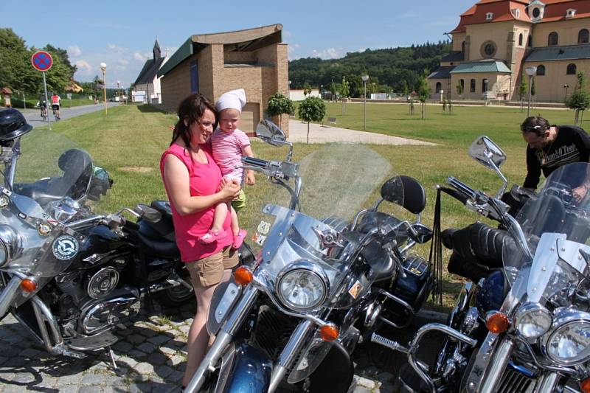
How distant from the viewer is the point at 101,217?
318cm

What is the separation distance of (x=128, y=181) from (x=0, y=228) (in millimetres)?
6682

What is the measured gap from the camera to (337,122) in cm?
3319

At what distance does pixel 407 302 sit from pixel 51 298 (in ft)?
8.06

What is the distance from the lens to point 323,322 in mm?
2234

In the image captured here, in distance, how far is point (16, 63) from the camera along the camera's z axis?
59844 mm

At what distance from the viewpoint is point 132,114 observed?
37281 millimetres

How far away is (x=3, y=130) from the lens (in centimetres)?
314

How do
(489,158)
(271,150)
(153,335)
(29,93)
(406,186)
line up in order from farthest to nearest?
(29,93)
(271,150)
(153,335)
(406,186)
(489,158)

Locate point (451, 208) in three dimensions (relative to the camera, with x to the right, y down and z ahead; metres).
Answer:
(2.56, 0.19, 7.86)

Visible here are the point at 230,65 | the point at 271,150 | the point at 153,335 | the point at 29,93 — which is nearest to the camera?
the point at 153,335

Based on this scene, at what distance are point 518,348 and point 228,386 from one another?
1.30 metres

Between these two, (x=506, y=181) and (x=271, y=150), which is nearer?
(x=506, y=181)

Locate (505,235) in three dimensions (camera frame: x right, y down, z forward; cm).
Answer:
(125, 23, 285)

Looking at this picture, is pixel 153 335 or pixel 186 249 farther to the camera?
pixel 153 335

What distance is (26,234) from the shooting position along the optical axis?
117 inches

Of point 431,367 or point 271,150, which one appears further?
point 271,150

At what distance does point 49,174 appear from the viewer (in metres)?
3.47

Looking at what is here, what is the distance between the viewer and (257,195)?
808 cm

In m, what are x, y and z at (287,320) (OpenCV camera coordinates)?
(-0.04, 0.66, 2.54)

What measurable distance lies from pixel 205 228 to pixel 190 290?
1.60 m

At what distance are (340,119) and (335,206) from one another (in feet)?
111

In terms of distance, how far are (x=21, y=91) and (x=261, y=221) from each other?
6646 centimetres
